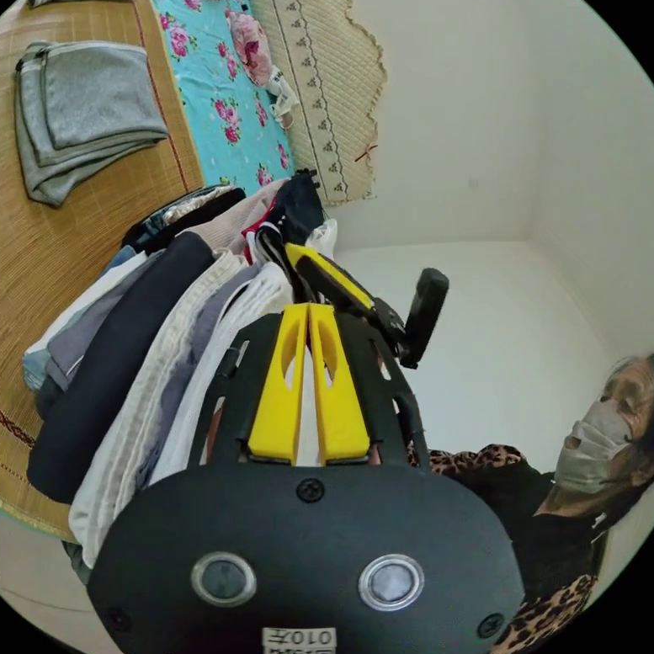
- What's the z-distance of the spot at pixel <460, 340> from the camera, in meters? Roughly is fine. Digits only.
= 1.3
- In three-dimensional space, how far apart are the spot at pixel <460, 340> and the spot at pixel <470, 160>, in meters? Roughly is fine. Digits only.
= 1.4
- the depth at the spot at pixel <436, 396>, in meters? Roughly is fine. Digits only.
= 1.1
